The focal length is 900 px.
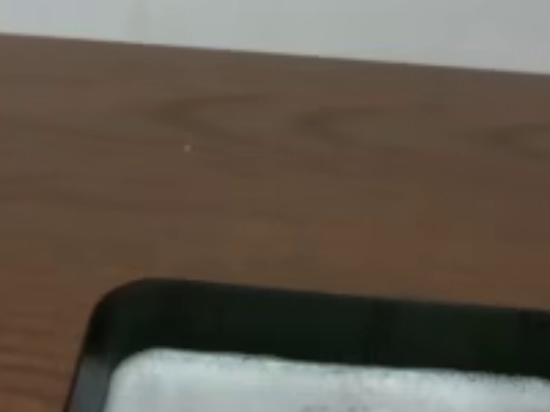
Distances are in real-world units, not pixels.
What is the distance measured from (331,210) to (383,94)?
0.143m

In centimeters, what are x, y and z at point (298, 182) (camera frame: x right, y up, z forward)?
(1.1, 1.2, 46.4)

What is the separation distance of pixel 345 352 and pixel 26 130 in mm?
237

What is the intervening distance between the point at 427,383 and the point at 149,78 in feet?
0.958

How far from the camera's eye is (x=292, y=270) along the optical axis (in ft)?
1.308

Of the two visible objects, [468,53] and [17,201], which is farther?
[468,53]

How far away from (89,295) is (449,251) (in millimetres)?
169

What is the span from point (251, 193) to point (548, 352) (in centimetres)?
17.2

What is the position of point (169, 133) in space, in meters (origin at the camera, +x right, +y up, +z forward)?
(-0.059, 0.040, 0.492)

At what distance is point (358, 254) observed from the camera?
0.415 meters

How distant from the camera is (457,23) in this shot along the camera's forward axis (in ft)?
1.942

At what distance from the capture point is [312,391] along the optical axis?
0.319 m

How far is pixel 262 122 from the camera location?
20.19 inches

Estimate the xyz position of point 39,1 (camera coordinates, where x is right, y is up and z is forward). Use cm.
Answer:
(-15.3, 13.3, 57.0)

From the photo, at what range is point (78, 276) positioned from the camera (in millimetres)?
379

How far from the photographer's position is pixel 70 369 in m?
0.333

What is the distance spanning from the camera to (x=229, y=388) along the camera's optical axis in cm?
31.5

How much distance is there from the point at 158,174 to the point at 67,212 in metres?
0.056

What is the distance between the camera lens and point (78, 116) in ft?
1.631
